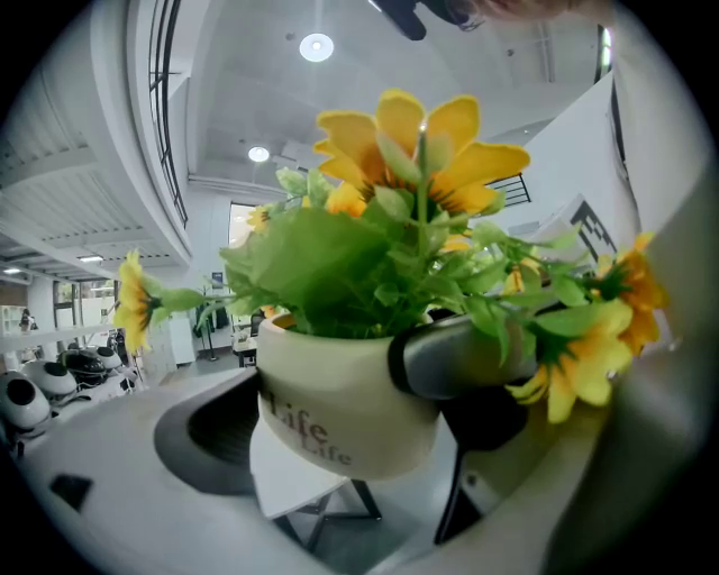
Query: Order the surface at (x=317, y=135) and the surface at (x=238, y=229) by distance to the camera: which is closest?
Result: the surface at (x=317, y=135)
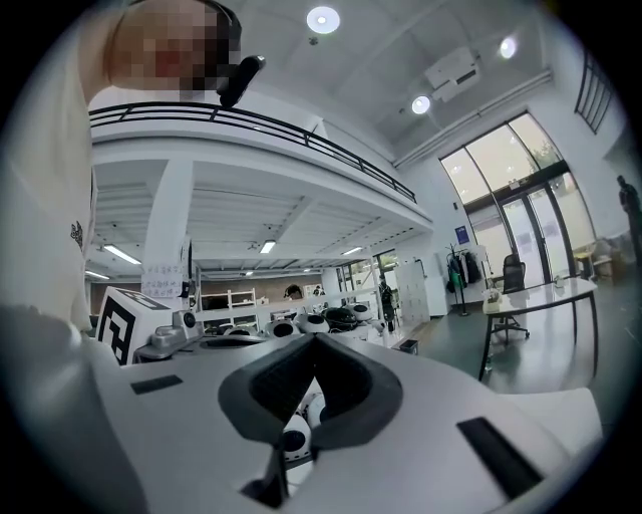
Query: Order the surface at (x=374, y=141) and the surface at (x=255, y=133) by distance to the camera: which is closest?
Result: the surface at (x=255, y=133)
